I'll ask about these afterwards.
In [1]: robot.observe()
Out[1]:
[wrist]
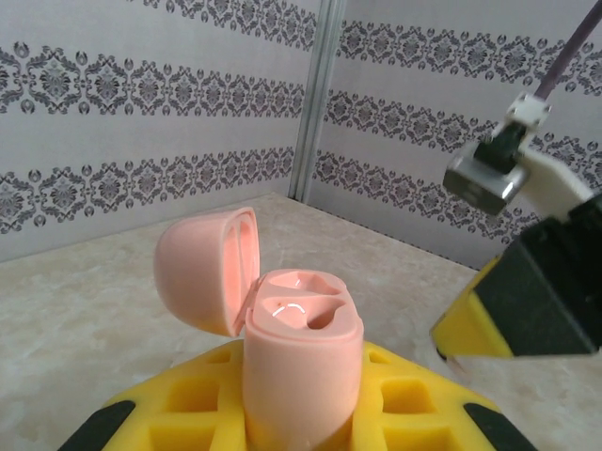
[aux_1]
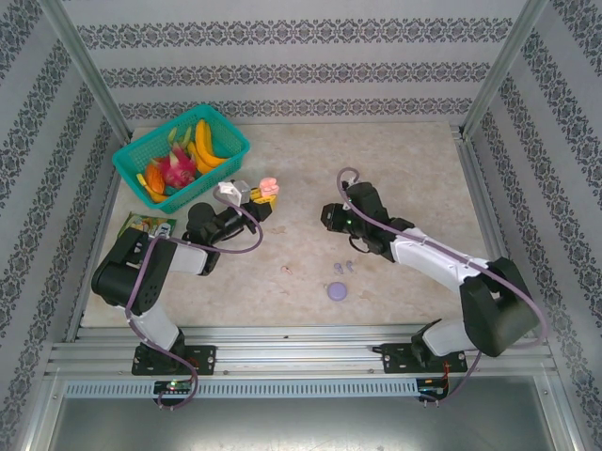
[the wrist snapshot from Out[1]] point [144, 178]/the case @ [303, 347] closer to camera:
the case @ [303, 347]
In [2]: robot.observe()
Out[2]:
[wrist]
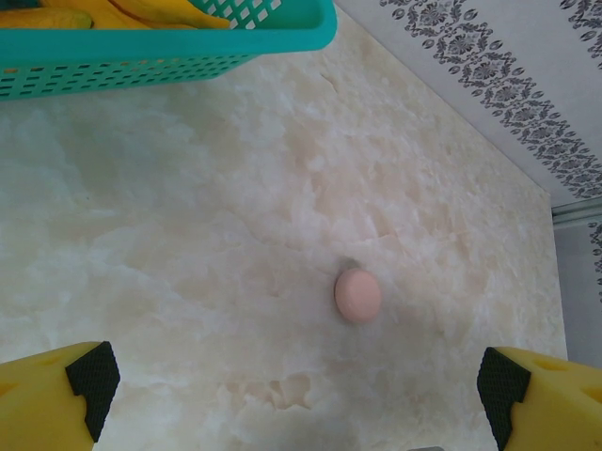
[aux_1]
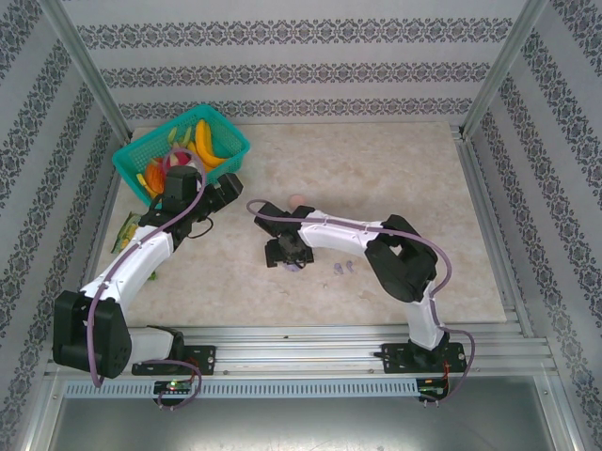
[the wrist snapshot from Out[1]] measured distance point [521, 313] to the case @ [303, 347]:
16.2 centimeters
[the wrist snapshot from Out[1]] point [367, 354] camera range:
8.0 centimeters
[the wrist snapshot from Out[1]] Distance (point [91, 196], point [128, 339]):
23.2 centimeters
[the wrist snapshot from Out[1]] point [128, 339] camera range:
34.6 centimeters
